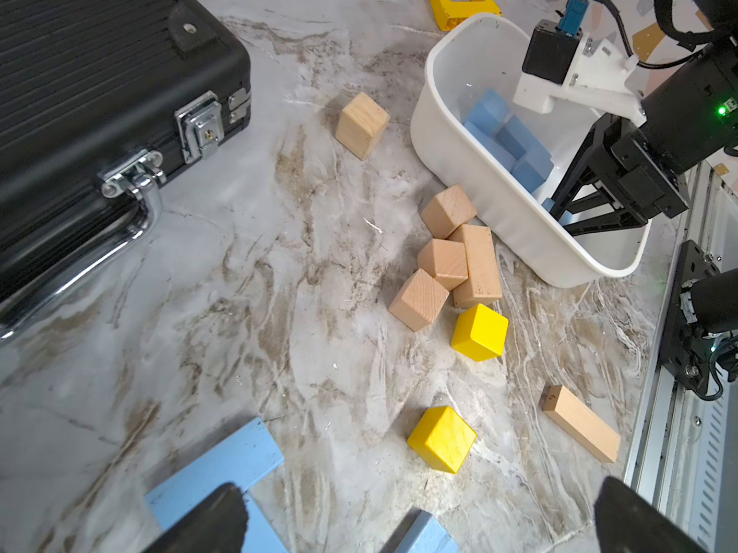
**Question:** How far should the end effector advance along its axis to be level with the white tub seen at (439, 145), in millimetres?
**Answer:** 252 mm

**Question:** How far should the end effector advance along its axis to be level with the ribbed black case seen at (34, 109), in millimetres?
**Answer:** 113 mm

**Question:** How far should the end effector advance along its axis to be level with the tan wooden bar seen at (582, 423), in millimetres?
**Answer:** 160 mm

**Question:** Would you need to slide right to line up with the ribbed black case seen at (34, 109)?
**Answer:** no

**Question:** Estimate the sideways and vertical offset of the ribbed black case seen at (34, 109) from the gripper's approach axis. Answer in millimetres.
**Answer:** 172 mm to the left / 88 mm up

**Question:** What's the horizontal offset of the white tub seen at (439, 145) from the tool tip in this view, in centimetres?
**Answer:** 1.6 cm to the right

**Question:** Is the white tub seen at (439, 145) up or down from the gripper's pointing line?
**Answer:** up

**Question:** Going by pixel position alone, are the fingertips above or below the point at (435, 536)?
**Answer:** above

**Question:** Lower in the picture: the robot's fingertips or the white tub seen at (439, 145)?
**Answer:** the robot's fingertips

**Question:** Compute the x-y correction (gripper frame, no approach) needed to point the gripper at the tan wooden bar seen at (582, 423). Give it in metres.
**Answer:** 0.138 m to the right / 0.137 m down

